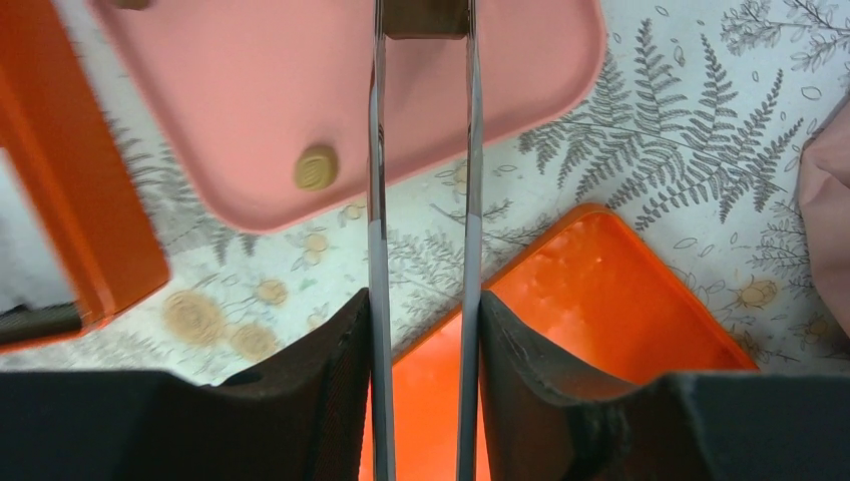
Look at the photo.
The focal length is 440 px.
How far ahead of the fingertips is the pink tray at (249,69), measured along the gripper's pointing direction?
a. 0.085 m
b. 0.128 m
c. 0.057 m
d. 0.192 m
b
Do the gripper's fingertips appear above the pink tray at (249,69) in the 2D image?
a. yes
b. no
b
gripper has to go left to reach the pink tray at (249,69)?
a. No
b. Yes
b
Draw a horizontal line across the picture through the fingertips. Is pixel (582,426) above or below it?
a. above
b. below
b
